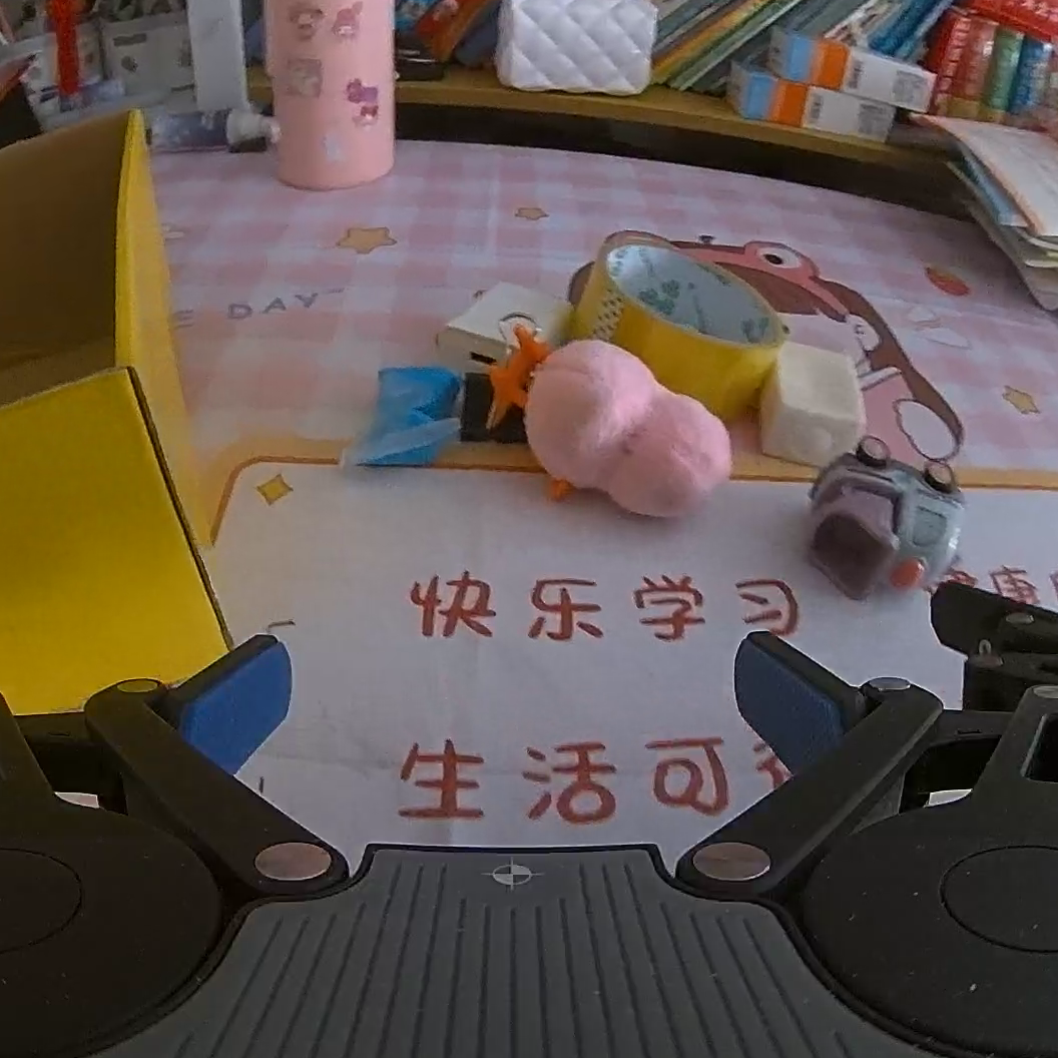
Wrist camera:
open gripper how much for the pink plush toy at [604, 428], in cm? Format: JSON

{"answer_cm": 4.6}

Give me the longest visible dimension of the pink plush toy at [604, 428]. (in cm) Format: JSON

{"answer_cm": 7.3}

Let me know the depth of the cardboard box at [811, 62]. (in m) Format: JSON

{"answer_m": 0.533}

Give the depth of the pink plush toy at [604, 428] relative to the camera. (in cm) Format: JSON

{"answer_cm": 25.2}

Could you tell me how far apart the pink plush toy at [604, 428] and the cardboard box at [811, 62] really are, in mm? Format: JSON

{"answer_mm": 484}

